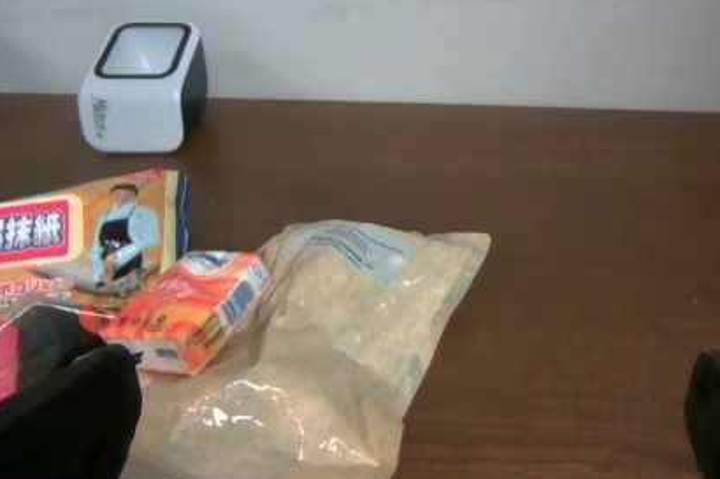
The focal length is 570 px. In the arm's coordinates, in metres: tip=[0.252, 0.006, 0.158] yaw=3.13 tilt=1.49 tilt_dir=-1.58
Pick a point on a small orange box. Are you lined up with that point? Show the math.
Small orange box: at (180, 320)
Going straight down, the gripper lands: below the image
Offset right in the image ≈ -0.113 m
Offset up in the image ≈ 0.140 m
Image right, in the arm's axes = (cos(yaw), sin(yaw)) = (cos(3.13), sin(3.13)) = (-1.000, 0.012)
Image up, in the arm's axes = (-sin(yaw), cos(yaw)) = (-0.012, -1.000)
Move = offset right × image right + offset up × image up = -0.113 × (-1.000, 0.012) + 0.140 × (-0.012, -1.000) = (0.111, -0.141) m
Target = tip + move = (0.252, 0.006) + (0.111, -0.141) = (0.363, -0.135) m
Distance to move = √(0.111² + (-0.141)²) = 0.179 m
Lined up (within 0.02 m)? 0.179 ≥ 0.02, so no
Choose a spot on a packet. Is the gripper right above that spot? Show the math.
Packet: at (71, 246)
Going straight down, the gripper lands: below the image
Offset right in the image ≈ -0.204 m
Offset up in the image ≈ 0.208 m
Image right, in the arm's axes = (cos(yaw), sin(yaw)) = (cos(3.13), sin(3.13)) = (-1.000, 0.012)
Image up, in the arm's axes = (-sin(yaw), cos(yaw)) = (-0.012, -1.000)
Move = offset right × image right + offset up × image up = -0.204 × (-1.000, 0.012) + 0.208 × (-0.012, -1.000) = (0.202, -0.210) m
Target = tip + move = (0.252, 0.006) + (0.202, -0.210) = (0.454, -0.204) m
Distance to move = √(0.202² + (-0.210)²) = 0.291 m
Lined up (within 0.02 m)? 0.291 ≥ 0.02, so no
